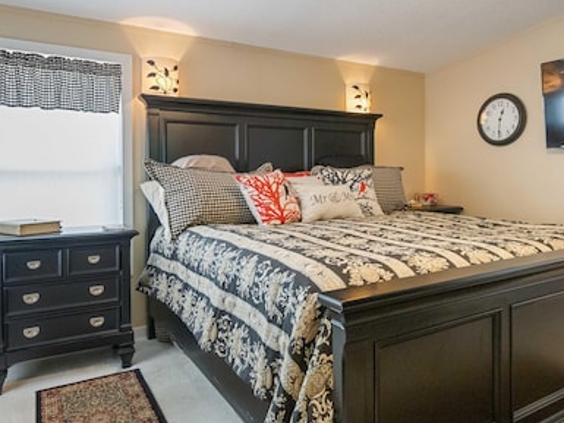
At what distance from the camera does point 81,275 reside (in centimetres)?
270

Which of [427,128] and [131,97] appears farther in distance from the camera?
[427,128]

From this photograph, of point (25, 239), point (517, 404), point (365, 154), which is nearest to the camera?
point (517, 404)

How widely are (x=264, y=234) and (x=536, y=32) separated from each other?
3.16m

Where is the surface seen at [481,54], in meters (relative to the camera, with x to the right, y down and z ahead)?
(1.92, -1.51, 4.18)

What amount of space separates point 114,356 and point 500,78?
3.93 m

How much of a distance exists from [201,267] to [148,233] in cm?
119

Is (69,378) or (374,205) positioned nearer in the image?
(69,378)

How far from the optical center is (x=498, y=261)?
1.69 meters

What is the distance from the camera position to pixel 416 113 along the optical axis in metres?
4.73

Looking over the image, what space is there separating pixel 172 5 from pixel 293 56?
1267 millimetres

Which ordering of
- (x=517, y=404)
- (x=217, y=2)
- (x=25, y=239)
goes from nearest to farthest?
1. (x=517, y=404)
2. (x=25, y=239)
3. (x=217, y=2)

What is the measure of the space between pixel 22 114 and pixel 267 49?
1.93 m

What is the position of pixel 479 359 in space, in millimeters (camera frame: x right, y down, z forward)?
(690, 512, 1551)

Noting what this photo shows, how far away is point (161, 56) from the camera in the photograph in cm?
329

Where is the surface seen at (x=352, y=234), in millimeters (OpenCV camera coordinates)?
(359, 116, 2257)

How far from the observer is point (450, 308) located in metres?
1.44

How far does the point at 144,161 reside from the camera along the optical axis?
10.5 ft

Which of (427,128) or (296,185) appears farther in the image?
(427,128)

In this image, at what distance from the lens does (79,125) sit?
3163 mm

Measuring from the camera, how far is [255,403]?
1.74 metres

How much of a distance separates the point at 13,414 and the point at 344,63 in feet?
11.9

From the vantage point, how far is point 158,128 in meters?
3.29
